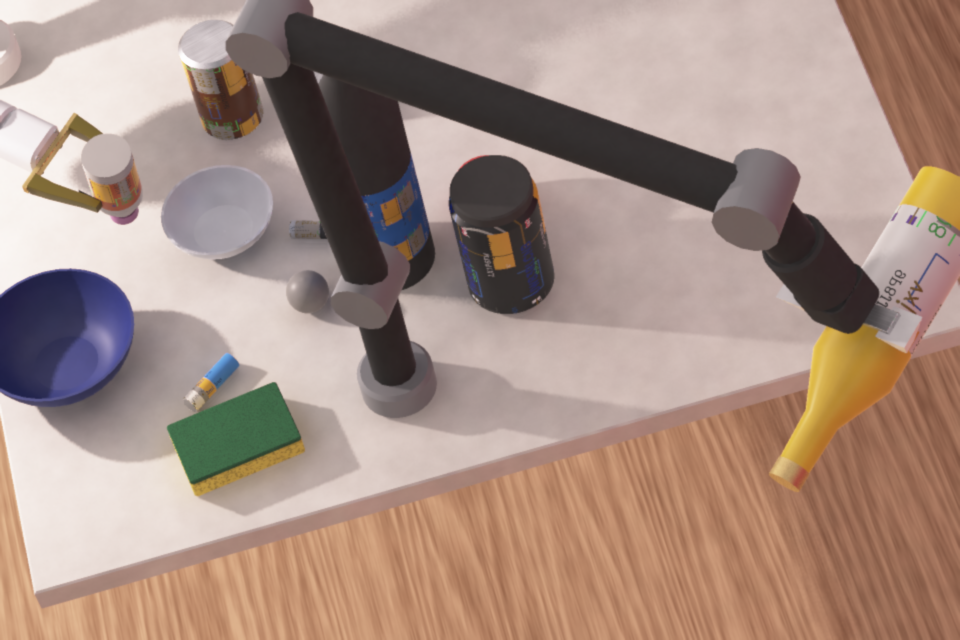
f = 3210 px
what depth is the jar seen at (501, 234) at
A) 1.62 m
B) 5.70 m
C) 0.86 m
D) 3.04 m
D) 3.04 m
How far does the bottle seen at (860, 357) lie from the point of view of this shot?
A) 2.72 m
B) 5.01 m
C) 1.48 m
A) 2.72 m
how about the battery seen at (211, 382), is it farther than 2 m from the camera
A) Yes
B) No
A) Yes
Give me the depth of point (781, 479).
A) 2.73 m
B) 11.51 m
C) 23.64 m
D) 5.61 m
A) 2.73 m
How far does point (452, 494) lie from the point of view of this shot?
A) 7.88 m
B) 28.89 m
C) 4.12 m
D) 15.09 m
C) 4.12 m
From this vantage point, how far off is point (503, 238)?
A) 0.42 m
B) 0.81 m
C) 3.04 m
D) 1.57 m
C) 3.04 m
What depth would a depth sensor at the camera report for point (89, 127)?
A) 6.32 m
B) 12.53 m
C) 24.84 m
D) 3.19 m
D) 3.19 m
